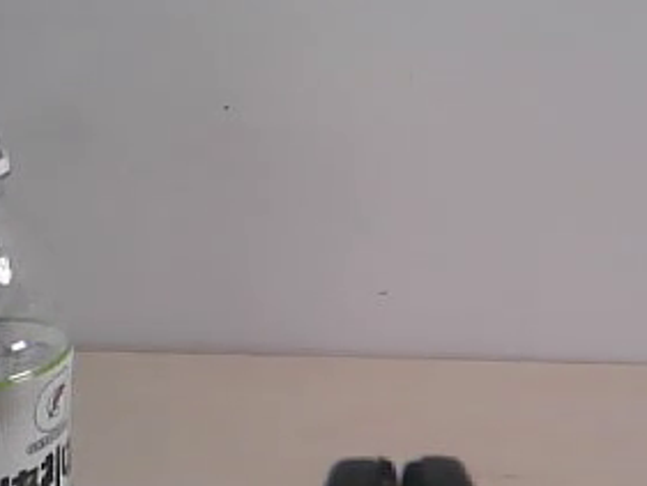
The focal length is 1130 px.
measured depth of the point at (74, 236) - 30.5 inches
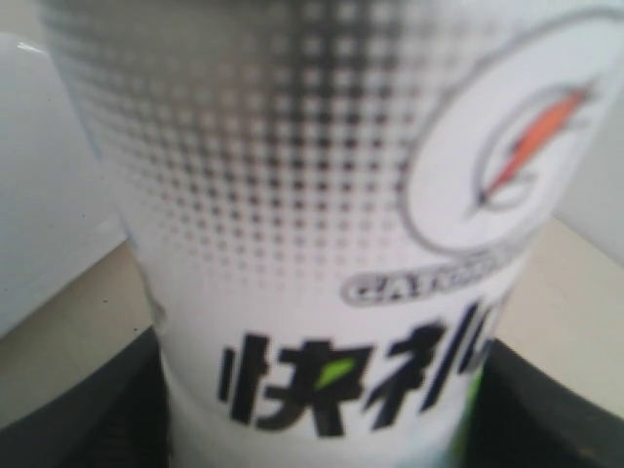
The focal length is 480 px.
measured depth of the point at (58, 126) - 10.3 inches
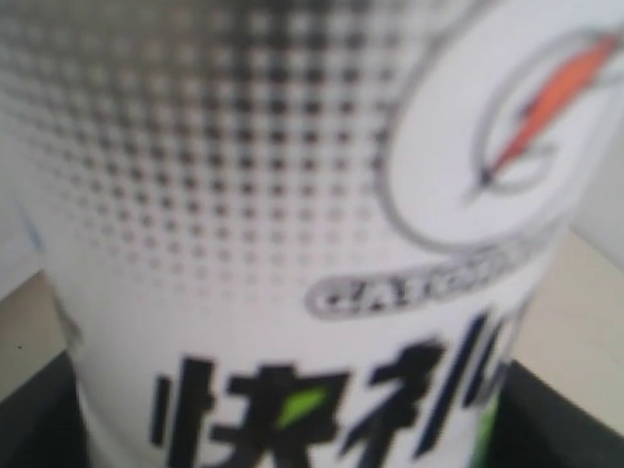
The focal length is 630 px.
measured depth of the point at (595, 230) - 16.0 inches
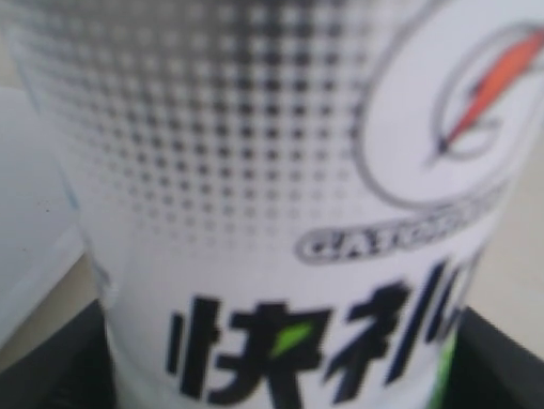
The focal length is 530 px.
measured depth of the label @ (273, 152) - 2.1 inches
